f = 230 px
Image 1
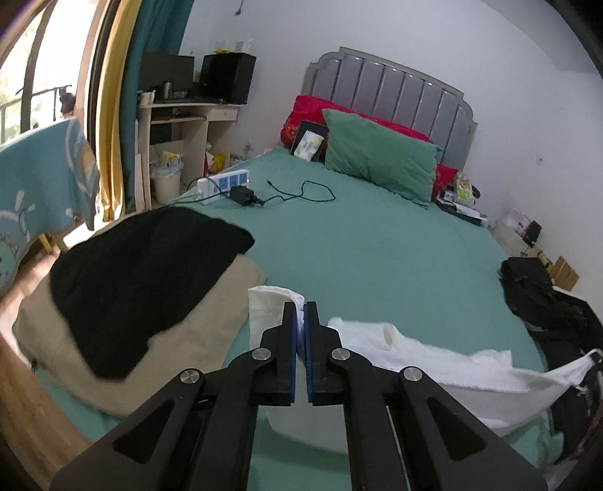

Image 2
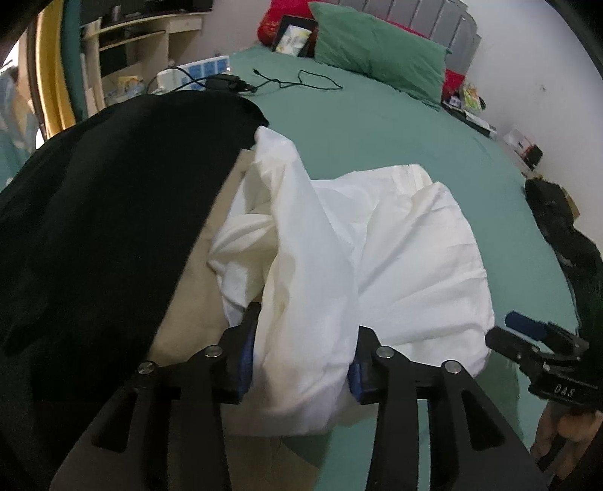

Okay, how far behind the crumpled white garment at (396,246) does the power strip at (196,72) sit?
185 millimetres.
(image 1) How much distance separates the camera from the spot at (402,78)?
1330 millimetres.
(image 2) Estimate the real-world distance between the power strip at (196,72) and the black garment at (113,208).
424 millimetres.
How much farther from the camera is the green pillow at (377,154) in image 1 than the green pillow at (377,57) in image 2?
391 millimetres.
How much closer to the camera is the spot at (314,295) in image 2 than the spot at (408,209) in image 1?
922 millimetres.
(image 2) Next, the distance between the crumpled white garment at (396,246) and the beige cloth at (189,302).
130 millimetres.
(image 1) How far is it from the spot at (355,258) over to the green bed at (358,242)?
87 millimetres.
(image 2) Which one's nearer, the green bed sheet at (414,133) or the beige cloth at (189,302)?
The beige cloth.
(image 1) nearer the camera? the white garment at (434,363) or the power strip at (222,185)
The white garment.
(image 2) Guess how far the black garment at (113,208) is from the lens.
90 millimetres.
